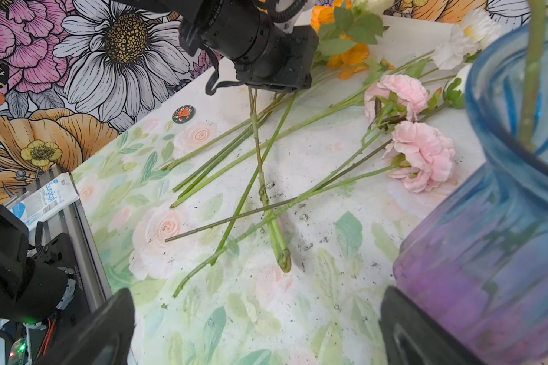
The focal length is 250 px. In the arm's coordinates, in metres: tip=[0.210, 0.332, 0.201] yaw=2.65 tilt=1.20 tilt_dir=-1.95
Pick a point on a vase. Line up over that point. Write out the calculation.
Vase: at (524, 250)
Where the gripper would land: (312, 354)
Offset right in the picture ≈ 0.111 m
Offset up in the picture ≈ 0.017 m
Picture right, in the arm's axes = (cos(yaw), sin(yaw)) = (cos(2.65), sin(2.65)) = (-0.882, 0.472)
Picture up, in the arm's axes = (-sin(yaw), cos(yaw)) = (-0.472, -0.882)
Move = offset right × picture right + offset up × picture up = 0.111 × (-0.882, 0.472) + 0.017 × (-0.472, -0.882) = (-0.106, 0.037) m
Target = tip + move = (0.210, 0.332) + (-0.106, 0.037) = (0.104, 0.369) m
Length of the move = √((-0.106)² + 0.037²) = 0.112 m
Lined up before the move (within 0.02 m)? 0.112 ≥ 0.02, so no
